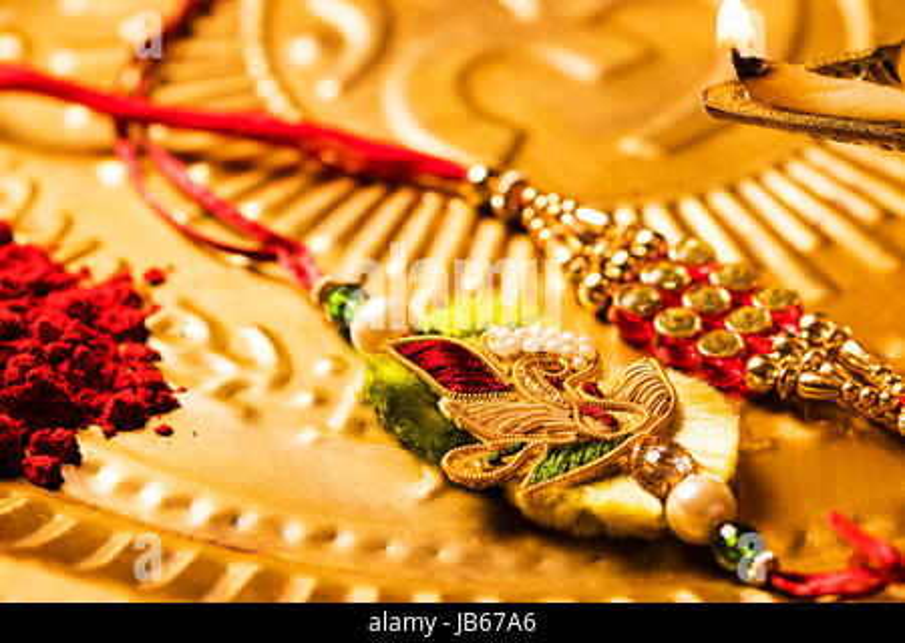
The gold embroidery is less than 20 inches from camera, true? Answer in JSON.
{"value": true}

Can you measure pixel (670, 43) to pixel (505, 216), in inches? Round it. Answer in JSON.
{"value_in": 2}

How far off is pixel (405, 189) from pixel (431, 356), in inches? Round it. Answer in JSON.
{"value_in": 2}

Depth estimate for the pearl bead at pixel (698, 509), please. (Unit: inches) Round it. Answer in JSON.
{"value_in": 8}

